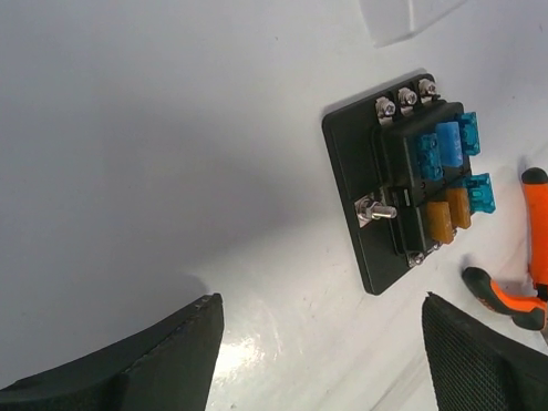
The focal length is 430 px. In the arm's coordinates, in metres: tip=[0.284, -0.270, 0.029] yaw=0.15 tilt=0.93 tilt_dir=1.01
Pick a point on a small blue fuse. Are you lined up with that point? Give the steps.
Small blue fuse: pixel (427, 143)
Spot straight below the gripper: (264, 284)
Offset right in the picture ≈ 0.065 m
Offset up in the picture ≈ 0.053 m
Picture right, in the arm's axes = (cos(yaw), sin(yaw)) = (cos(0.15), sin(0.15)) = (0.989, 0.149)
Picture up, in the arm's axes = (-sin(yaw), cos(yaw)) = (-0.149, 0.989)
Move = offset right × picture right + offset up × picture up = 0.065 × (0.989, 0.149) + 0.053 × (-0.149, 0.989) = (0.056, 0.062) m
New position = tip + move = (0.284, -0.270) + (0.056, 0.062) = (0.340, -0.208) m
Length of the move = √(0.056² + 0.062²) = 0.084 m
Lined up (within 0.02 m)? 0.084 ≥ 0.02, so no
